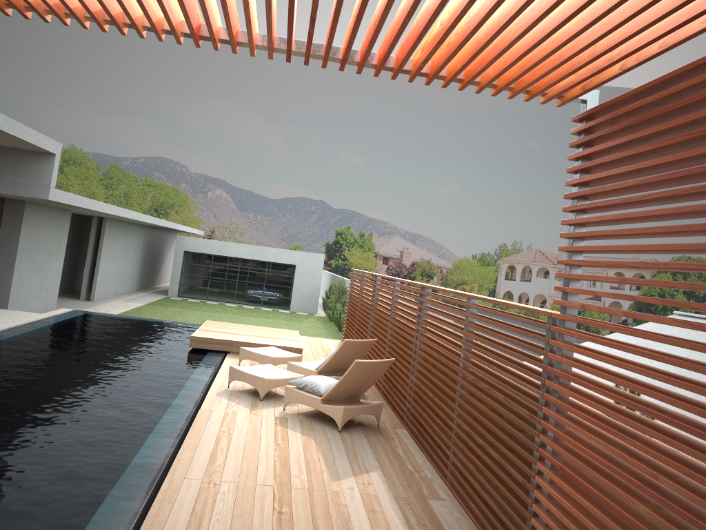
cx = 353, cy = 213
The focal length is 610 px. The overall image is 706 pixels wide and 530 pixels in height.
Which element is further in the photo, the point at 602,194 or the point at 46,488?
the point at 46,488

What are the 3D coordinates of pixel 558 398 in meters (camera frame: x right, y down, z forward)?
(1.27, 1.14, 3.76)

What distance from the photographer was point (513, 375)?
448cm

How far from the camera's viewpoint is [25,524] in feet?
12.7

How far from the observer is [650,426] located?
2848 mm

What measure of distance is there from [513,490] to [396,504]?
47.5 inches

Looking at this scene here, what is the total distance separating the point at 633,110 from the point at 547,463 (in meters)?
2.18

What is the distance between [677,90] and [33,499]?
4.73m

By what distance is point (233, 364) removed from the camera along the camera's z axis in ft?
32.5

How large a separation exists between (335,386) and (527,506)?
3.21 metres

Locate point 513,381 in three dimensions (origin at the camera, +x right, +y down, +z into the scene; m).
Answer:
(1.15, 1.20, 4.36)

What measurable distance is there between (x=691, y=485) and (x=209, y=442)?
4.45 meters

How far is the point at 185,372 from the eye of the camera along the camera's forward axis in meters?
8.90

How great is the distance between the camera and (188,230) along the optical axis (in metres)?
31.0

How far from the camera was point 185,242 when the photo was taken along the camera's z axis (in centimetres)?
2772

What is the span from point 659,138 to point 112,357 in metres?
8.50

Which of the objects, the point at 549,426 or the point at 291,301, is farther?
the point at 291,301

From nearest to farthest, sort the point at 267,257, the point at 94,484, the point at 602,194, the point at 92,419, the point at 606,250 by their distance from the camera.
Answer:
1. the point at 606,250
2. the point at 602,194
3. the point at 94,484
4. the point at 92,419
5. the point at 267,257

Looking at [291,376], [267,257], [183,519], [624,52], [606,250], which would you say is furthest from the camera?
[267,257]

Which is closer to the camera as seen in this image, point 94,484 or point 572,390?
point 572,390

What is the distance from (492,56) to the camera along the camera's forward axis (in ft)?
10.9

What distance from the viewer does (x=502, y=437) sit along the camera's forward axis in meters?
4.42

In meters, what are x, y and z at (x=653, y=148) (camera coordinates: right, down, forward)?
(1.51, -0.33, 3.06)
